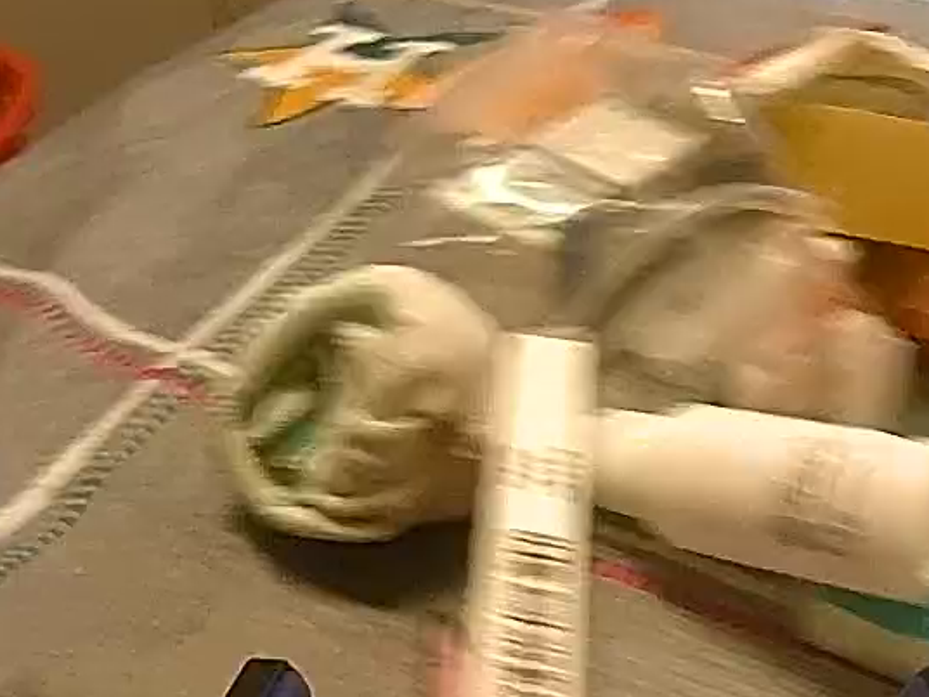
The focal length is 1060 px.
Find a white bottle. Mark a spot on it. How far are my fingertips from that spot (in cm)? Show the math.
Where the fingertips would meet: pixel (610, 690), depth ≈ 12.9 cm
White bottle: pixel (865, 512), depth ≈ 18.2 cm
Ahead = object depth - fingertip depth = 18.2 - 12.9 = 5.3 cm
Right of the fingertips ≈ 4.5 cm
Down from the fingertips ≈ -1.6 cm
Total distance = √(ahead² + right² + down²) = √(5.3² + 4.5² + (-1.6)²) = 7.1 cm
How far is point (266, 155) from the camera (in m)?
0.341
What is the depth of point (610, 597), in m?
0.217
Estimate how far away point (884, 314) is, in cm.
22.5
